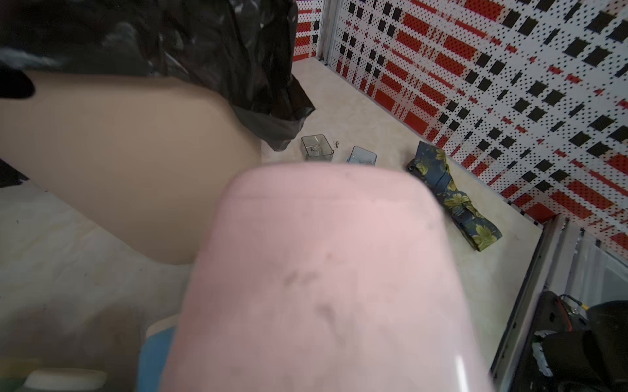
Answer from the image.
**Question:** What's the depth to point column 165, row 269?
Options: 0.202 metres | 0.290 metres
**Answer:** 0.290 metres

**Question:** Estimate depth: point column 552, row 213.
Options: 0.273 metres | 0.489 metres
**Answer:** 0.489 metres

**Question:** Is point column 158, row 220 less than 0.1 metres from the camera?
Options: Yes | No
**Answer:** No

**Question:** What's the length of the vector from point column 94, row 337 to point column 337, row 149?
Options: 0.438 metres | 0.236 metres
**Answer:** 0.438 metres

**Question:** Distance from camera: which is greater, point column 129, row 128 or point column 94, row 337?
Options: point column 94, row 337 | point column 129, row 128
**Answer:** point column 94, row 337

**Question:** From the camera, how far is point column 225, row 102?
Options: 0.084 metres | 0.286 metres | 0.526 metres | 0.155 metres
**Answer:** 0.155 metres

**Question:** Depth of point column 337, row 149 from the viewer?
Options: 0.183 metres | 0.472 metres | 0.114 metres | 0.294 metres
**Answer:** 0.472 metres

